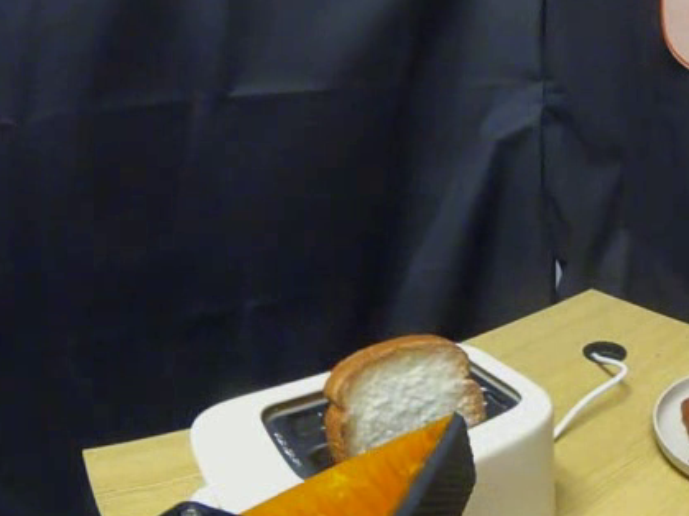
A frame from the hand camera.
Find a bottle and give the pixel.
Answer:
This photo doesn't show any bottle.
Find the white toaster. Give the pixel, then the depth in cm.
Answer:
[512, 444], 26 cm
